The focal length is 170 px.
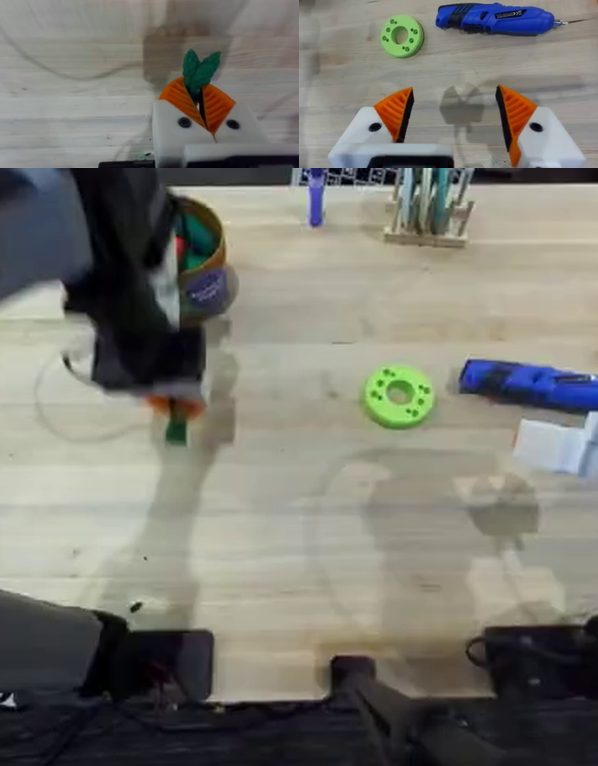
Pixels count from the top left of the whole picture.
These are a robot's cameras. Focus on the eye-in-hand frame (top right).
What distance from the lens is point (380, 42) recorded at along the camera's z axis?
1.245 feet

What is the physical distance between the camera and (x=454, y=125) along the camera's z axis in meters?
0.34

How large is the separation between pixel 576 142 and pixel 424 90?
0.970ft

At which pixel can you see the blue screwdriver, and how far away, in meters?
(495, 19), 0.291 meters

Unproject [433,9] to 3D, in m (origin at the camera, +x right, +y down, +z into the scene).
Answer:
(-0.036, -0.153, 0.361)

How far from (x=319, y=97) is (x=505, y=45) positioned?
436 millimetres

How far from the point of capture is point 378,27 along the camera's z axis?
0.38 metres

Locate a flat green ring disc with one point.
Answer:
[402,36]

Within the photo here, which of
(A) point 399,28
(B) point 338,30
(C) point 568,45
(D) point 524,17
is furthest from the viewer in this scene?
(B) point 338,30

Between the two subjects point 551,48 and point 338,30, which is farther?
point 338,30

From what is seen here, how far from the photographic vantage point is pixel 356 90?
1.264 ft

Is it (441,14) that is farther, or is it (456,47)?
(456,47)

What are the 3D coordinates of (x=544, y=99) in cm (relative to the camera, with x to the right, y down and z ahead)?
(17.2, 3.4, 31.4)

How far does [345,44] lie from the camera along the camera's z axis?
396 millimetres

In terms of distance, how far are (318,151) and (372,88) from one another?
0.657 ft

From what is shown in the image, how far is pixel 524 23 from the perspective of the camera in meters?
0.29

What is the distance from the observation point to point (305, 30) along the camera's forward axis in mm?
419

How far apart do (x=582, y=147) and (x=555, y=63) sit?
15.5cm

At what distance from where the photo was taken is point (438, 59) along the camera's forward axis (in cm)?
35.4
